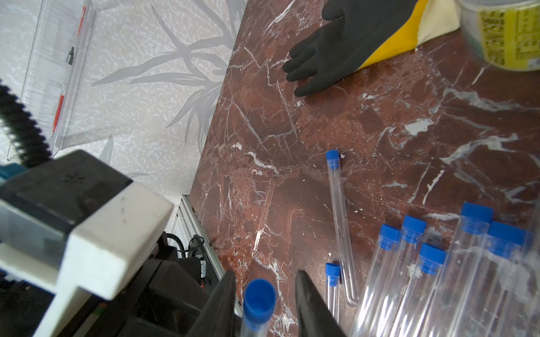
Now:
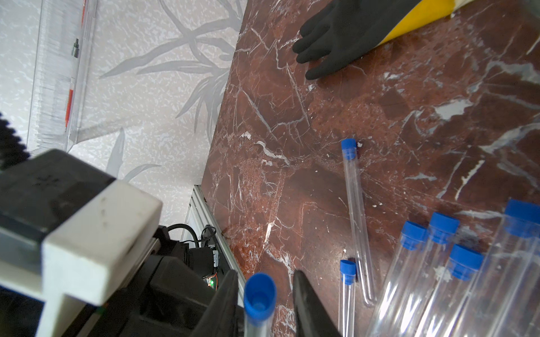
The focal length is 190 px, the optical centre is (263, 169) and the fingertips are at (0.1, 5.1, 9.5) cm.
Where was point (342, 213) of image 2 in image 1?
[327, 219]
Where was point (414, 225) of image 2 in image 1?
[389, 227]
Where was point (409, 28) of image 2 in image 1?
[382, 57]
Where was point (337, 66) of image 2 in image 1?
[323, 86]
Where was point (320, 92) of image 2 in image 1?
[307, 108]
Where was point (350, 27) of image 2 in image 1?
[334, 53]
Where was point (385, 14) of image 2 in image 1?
[362, 44]
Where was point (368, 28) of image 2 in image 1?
[349, 55]
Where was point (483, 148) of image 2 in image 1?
[443, 160]
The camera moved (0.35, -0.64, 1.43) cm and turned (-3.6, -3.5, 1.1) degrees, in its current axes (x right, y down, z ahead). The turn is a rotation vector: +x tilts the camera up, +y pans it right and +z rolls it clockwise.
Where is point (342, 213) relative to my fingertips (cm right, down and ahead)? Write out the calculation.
Same point in image 1: (327, 219)
Lens distortion: small
Without the rotation = (327, 219) rotated by (3.6, 3.5, -1.1) degrees = (340, 206)
Parallax in y = 206 - 213 = -7 px, too small to triangulate
Depth by eye ~ 22.3 cm
Right of the camera ~ 9.3 cm
Down from the camera ~ 4.9 cm
Offset = (right, down, depth) - fingertips = (9.3, 4.9, 22.3) - (0.1, 5.1, 9.5) = (9.2, -0.2, 12.8) cm
Between the fingers? no
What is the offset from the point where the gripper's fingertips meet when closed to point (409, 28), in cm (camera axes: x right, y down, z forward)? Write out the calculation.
Same point in image 1: (382, 57)
Lens distortion: small
Without the rotation = (382, 57) rotated by (3.6, 3.5, -1.1) degrees = (402, 32)
Parallax in x = 402 - 409 = -7 px, too small to triangulate
Depth by eye ~ 18.1 cm
Right of the camera ~ 13.9 cm
Down from the camera ~ -12.6 cm
Offset = (right, down, depth) - fingertips = (13.9, -12.6, 18.1) - (0.1, 5.1, 9.5) = (13.8, -17.7, 8.6) cm
Between the fingers? no
